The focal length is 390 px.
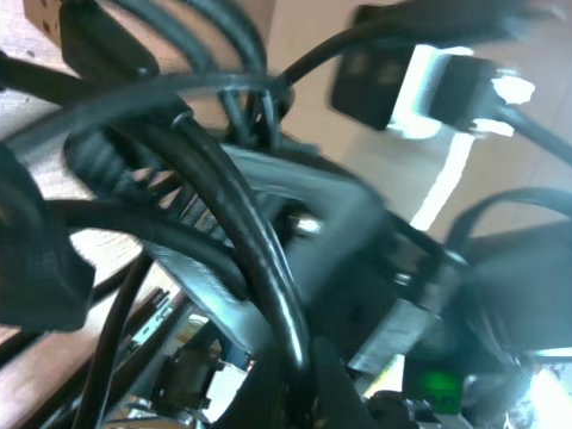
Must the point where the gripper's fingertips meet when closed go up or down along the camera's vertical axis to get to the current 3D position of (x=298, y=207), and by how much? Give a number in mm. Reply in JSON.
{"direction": "up", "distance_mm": 36}

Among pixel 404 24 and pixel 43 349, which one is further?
pixel 43 349

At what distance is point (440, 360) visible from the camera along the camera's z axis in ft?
0.678

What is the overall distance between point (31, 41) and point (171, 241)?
0.285 meters

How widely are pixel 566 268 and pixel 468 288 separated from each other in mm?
39

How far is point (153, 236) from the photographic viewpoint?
9.6 centimetres

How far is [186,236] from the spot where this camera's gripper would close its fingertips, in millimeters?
40

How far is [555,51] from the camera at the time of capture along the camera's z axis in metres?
0.753

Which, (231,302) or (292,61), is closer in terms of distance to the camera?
(231,302)

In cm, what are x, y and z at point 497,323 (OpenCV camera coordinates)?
(9.2, 4.8, 16.4)

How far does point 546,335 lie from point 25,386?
1.494 feet

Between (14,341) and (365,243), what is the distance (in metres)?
0.377

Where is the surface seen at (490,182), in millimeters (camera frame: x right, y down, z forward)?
(467, -72, 861)

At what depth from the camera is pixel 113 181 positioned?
0.098 m

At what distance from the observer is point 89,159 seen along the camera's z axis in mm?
93

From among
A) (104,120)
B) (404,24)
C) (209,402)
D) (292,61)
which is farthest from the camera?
(292,61)

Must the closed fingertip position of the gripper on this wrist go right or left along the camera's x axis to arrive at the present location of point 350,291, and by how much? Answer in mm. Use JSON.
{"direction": "right", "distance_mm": 18}

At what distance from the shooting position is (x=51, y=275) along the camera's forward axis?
0.097m

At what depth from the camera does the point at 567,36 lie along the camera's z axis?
74.0 centimetres

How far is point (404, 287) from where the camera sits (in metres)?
0.116

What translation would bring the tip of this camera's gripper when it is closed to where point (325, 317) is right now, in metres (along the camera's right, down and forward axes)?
(0.010, 0.000, 0.032)

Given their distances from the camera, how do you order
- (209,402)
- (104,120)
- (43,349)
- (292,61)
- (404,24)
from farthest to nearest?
(292,61) > (209,402) > (43,349) > (404,24) > (104,120)

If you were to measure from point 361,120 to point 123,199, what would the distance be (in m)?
0.088

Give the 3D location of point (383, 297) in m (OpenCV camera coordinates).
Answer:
(0.030, 0.026, 0.118)

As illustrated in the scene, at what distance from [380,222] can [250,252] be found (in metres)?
0.053

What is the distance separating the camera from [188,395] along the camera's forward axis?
48.0 centimetres

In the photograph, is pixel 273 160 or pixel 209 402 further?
pixel 209 402
